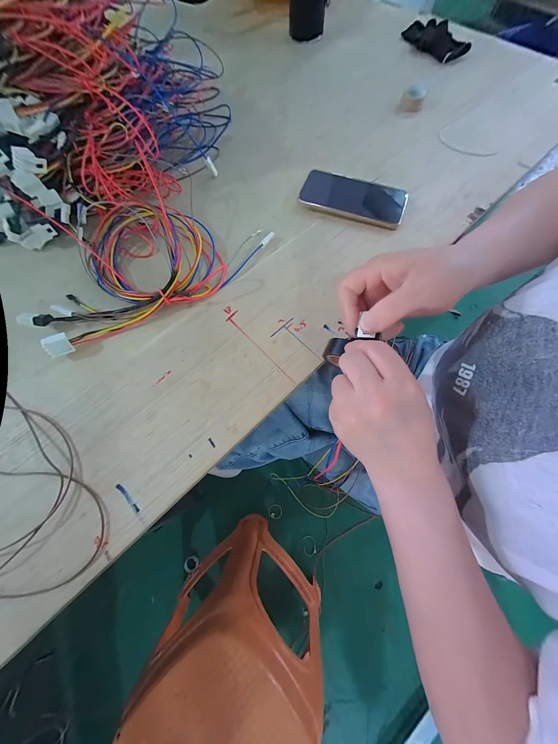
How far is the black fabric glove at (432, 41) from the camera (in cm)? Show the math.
Opposite edges: (415, 21), (456, 59)
Real span: about 12.4 cm
Span in the image = sqrt((456 - 415)^2 + (59 - 21)^2) = 56 px
Focal length: about 230 px
Distance = focal length * real span / span in the image = 230 * 12.4 / 56 = 50.9 cm
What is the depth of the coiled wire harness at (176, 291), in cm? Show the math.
Opposite edges: (38, 327), (274, 232)
Real span: about 35.8 cm
Span in the image = sqrt((274 - 38)^2 + (327 - 232)^2) = 254 px
Distance = focal length * real span / span in the image = 230 * 35.8 / 254 = 32.4 cm
